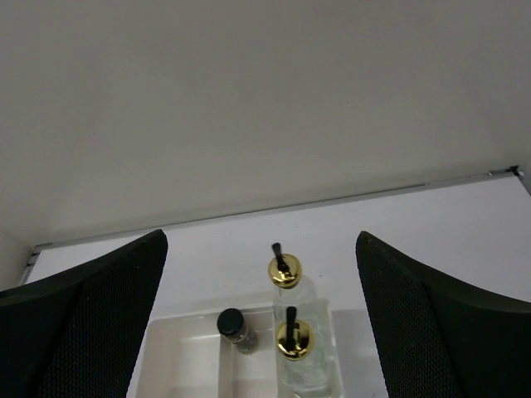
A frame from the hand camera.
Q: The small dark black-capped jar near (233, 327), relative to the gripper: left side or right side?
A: Left.
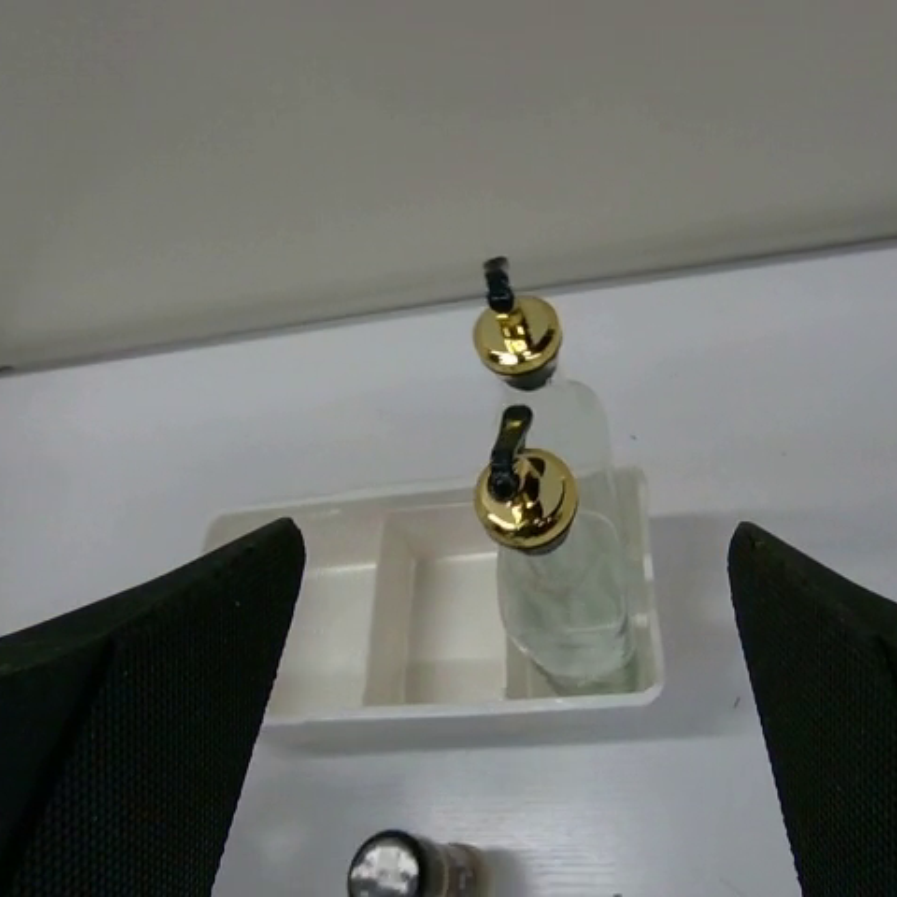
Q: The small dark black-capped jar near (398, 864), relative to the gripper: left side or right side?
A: Left.
